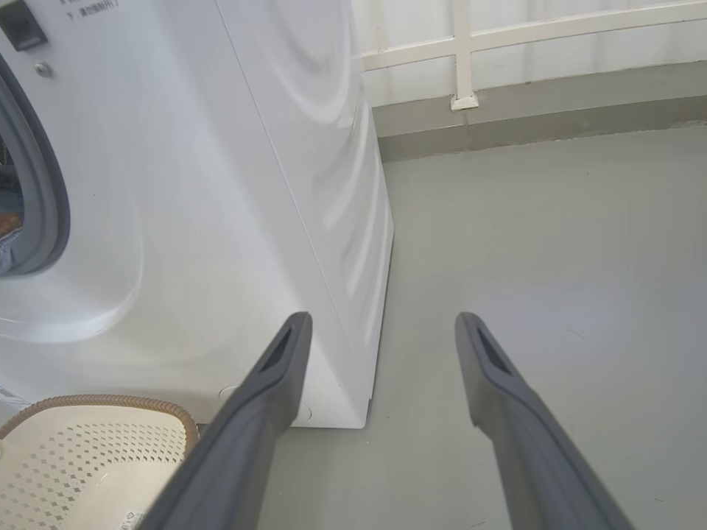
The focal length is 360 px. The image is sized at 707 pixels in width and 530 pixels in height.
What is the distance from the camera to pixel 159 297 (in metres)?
0.29

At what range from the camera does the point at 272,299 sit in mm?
271

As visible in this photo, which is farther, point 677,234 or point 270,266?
point 677,234

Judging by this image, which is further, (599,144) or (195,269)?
(599,144)

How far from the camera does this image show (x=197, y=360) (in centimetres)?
35.2

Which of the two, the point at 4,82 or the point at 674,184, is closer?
the point at 4,82

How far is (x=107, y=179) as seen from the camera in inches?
9.20

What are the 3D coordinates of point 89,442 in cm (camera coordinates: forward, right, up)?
(45.1, -32.8, -22.1)

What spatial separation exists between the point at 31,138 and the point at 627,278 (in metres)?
0.65

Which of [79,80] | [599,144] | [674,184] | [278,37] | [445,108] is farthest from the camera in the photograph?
[445,108]

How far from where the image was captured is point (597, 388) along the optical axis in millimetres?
397

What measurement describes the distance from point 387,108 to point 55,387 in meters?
0.90

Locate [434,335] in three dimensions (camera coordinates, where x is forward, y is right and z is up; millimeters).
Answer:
(505, 115, -100)

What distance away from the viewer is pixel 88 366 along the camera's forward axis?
393 millimetres

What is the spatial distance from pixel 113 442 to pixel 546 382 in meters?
0.53

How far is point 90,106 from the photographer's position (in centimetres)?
19.9

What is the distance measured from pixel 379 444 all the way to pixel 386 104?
0.83 meters

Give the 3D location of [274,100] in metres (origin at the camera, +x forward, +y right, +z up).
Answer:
(0.240, -0.052, 0.109)

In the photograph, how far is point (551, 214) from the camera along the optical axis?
61.9 cm

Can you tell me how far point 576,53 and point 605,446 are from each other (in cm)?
87.5

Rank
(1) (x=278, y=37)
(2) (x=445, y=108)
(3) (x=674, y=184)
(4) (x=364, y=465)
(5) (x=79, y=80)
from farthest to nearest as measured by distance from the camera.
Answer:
(2) (x=445, y=108) → (3) (x=674, y=184) → (4) (x=364, y=465) → (1) (x=278, y=37) → (5) (x=79, y=80)

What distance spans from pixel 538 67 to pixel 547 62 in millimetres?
22

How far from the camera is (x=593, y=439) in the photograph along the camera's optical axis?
1.184 feet
